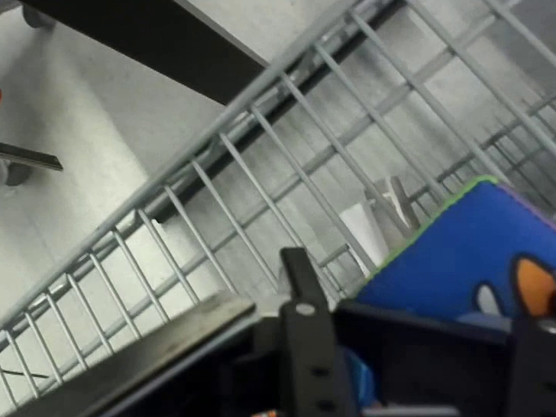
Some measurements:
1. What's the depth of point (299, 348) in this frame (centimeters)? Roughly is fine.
11 centimeters, roughly.
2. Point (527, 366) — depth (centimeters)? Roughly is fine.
10 centimeters from the camera.
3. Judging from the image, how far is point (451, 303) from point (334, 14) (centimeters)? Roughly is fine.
Approximately 16 centimeters.
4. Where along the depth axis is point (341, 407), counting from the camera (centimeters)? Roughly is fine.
Approximately 9 centimeters.
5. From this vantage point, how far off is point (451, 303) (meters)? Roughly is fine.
Somewhere near 0.14 meters.
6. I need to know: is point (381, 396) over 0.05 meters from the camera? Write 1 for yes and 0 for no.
1
